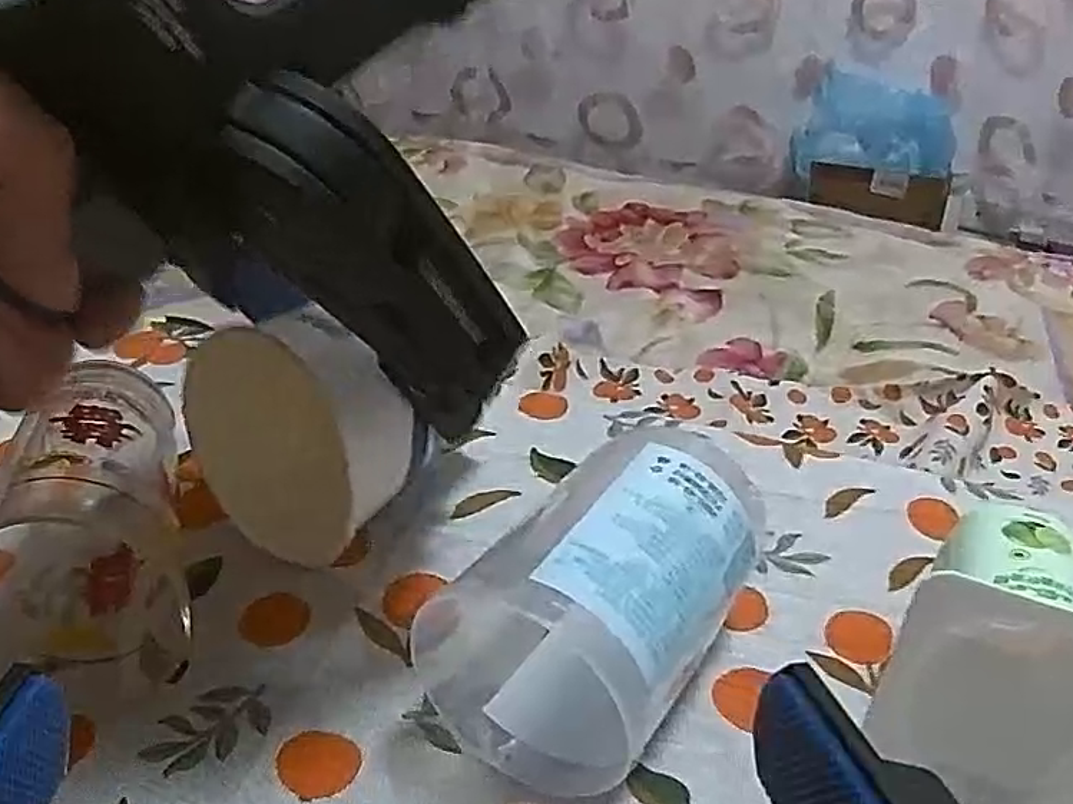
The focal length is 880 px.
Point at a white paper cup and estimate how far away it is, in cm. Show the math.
Location: (300, 434)
Endpoints: (224, 330), (364, 522)
Size in pixels = √((364 − 224)² + (522 − 330)²) = 238 px
Real size ≈ 6.4 cm
Distance = focal length × real size / size in pixels = 880 × 6.4 / 238 = 23.7 cm
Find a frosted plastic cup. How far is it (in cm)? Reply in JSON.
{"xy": [555, 655], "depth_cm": 16.9}
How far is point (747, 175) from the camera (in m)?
1.921
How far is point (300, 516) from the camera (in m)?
0.248
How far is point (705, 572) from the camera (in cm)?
19.2
